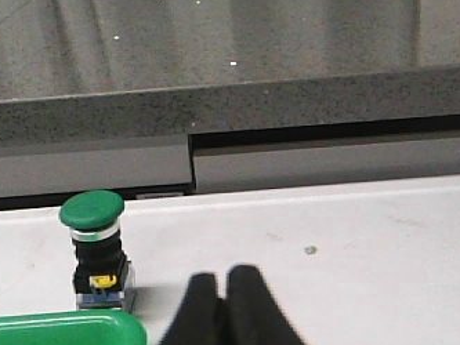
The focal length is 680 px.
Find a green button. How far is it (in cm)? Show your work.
Location: (91, 211)
Endpoints: (60, 211), (122, 211)
Size in the image = 122 - 60 = 62 px
Physical size ≈ 3.6 cm
Distance = focal length × physical size / size in the image = 680 × 3.6 / 62 = 39.5 cm
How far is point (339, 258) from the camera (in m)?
0.462
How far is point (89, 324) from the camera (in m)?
0.383
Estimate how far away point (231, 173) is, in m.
0.560
